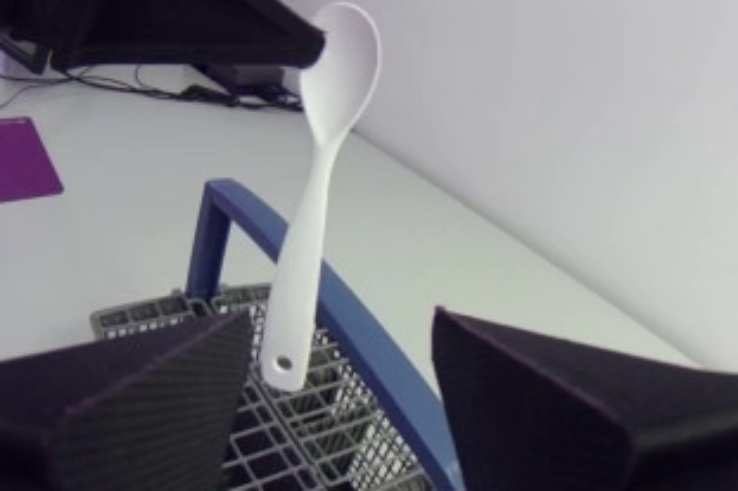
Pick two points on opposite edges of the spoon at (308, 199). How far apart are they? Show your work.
Actual span ≈ 12.6 cm
Edge pixels: (265, 381), (355, 5)
Apparent span = sqrt((355 - 265)^2 + (381 - 5)^2) = 387 px
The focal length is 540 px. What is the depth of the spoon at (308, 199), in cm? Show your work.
Depth = focal length * actual span / apparent span = 540 * 12.6 / 387 = 17.6 cm
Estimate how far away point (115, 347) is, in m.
0.081
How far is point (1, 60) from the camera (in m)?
0.933
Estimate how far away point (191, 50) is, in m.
0.149
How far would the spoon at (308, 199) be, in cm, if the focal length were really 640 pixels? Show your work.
Depth = focal length * actual span / apparent span = 640 * 12.6 / 387 = 20.8 cm
